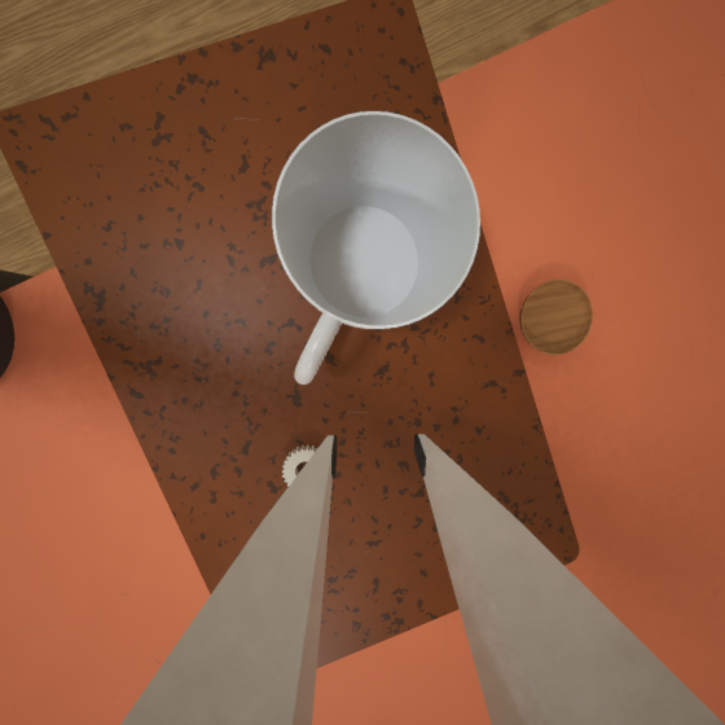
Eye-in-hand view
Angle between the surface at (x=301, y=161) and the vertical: 1 deg
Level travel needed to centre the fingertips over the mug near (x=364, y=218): 4.0 inches
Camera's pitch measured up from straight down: 7 deg
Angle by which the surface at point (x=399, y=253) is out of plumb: 90 deg
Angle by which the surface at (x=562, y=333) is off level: 0 deg
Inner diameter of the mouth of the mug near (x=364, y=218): 3.4 inches
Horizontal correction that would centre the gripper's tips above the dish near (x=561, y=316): 5.8 inches
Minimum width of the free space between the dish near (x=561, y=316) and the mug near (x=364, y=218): 2.8 inches
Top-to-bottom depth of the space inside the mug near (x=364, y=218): 2.8 inches
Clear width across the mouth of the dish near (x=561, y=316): 2.0 inches
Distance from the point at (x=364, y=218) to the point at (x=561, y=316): 6.1 inches
